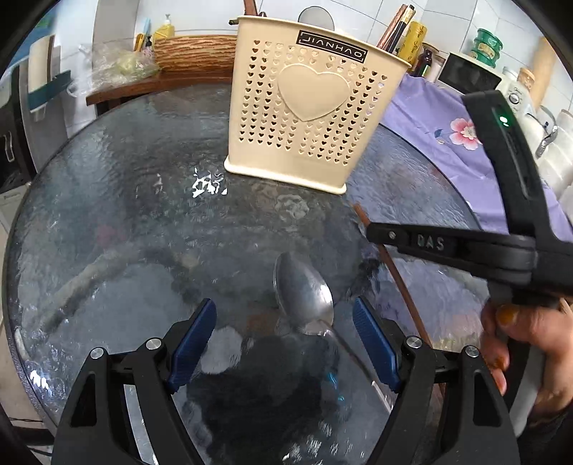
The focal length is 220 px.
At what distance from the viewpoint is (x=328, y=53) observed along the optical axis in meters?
0.12

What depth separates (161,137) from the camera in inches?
9.42

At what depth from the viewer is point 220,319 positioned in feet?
0.41

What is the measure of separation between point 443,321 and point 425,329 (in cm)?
3.1

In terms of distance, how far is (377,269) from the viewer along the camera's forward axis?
17.9cm

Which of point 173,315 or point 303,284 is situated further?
point 303,284

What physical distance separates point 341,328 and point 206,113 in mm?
368

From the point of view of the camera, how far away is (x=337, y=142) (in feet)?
0.60

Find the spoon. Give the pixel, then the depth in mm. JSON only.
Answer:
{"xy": [304, 297], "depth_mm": 147}

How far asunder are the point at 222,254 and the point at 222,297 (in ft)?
0.11

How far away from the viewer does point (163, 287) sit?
0.13m

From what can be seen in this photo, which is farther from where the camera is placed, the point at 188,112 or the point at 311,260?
the point at 188,112

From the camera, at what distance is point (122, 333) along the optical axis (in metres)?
0.10

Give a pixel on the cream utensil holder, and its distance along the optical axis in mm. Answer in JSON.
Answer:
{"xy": [304, 107], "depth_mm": 156}

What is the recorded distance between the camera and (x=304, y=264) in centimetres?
16.5

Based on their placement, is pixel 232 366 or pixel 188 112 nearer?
pixel 232 366

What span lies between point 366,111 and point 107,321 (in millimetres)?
254

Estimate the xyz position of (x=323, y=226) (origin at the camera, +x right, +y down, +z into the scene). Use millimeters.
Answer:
(33, -12, 194)

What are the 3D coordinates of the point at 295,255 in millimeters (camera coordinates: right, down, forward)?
(8, 11, 169)

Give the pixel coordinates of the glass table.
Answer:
(125, 214)
